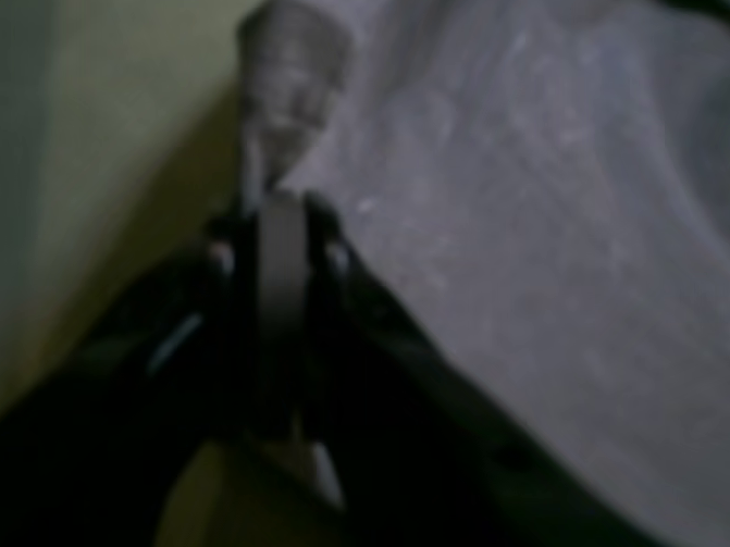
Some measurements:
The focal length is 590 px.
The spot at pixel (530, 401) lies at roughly 7.0 in from the camera.
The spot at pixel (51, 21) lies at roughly 6.9 in from the camera.
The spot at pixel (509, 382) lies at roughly 7.0 in from the camera.
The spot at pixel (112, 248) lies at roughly 6.6 in from the camera.
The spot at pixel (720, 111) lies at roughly 8.2 in from the camera.
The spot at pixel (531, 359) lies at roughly 7.1 in from the camera.
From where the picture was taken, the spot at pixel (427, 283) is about 6.9 in away.
